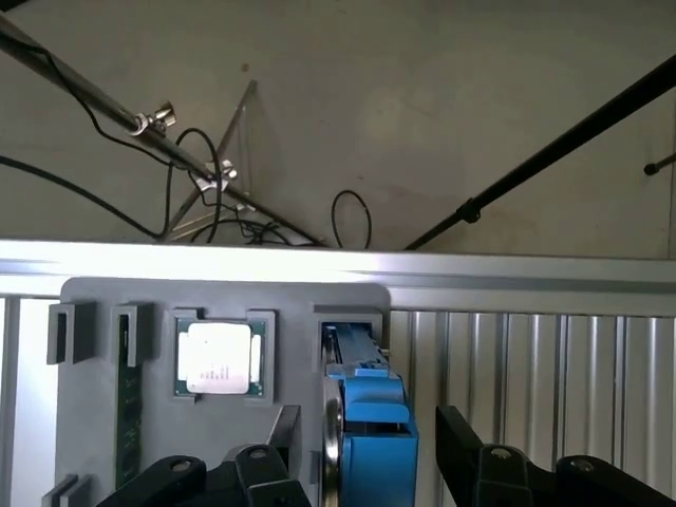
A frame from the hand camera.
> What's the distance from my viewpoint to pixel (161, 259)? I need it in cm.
26.6 centimetres
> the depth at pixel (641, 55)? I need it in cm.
115.2 centimetres
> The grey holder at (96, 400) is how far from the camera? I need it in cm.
25.9 centimetres
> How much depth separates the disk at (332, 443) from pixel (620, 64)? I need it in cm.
102.7 centimetres
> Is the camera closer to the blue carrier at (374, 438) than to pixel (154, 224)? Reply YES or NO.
YES
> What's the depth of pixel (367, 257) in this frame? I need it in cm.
27.2 centimetres
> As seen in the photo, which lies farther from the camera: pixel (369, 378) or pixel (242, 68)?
pixel (242, 68)
